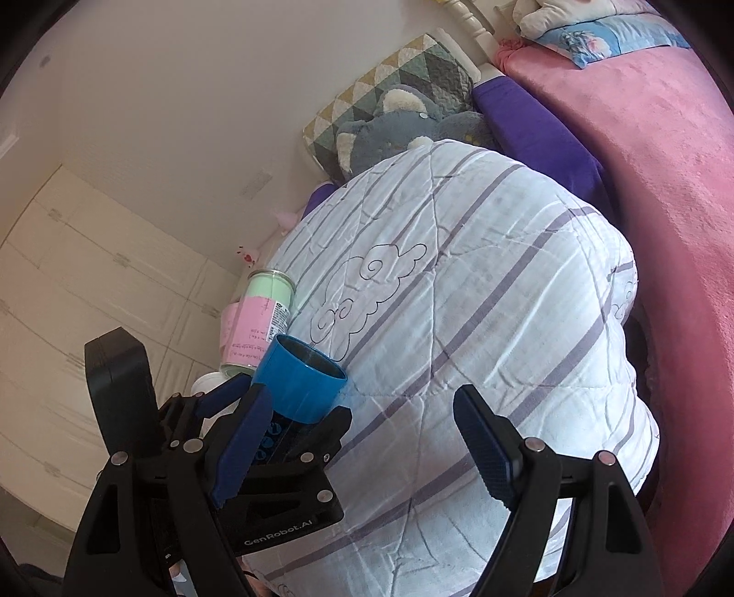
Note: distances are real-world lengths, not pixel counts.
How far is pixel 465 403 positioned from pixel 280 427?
0.443 ft

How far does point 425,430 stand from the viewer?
0.142 metres

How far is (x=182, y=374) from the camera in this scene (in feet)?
5.401

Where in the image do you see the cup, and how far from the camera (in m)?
(299, 386), 0.181 m

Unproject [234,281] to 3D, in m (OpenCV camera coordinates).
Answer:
(-1.026, -0.267, 2.120)

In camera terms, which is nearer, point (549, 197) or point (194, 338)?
point (549, 197)

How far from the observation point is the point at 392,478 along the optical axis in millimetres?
140

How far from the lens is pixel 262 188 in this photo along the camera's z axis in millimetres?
1372

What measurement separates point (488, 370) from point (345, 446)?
0.350ft

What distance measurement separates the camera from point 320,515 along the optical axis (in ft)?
0.328

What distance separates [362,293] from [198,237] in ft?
6.627

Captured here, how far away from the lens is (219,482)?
0.061 metres

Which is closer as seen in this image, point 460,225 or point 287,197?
point 460,225

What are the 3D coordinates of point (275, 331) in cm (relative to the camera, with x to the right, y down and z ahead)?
(-9.3, 1.8, 29.6)

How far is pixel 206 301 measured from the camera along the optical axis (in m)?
1.910

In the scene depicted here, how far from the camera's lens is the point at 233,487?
0.068m

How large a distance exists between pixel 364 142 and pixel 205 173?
106.2 centimetres

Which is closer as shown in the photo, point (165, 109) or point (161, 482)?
point (161, 482)
